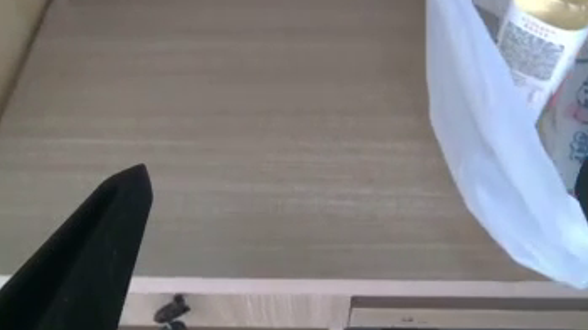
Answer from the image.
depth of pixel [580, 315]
51.2 centimetres
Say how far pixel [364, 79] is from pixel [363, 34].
6.6 centimetres
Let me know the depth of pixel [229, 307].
50.6 centimetres
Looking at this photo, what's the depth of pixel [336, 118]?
51.3 centimetres
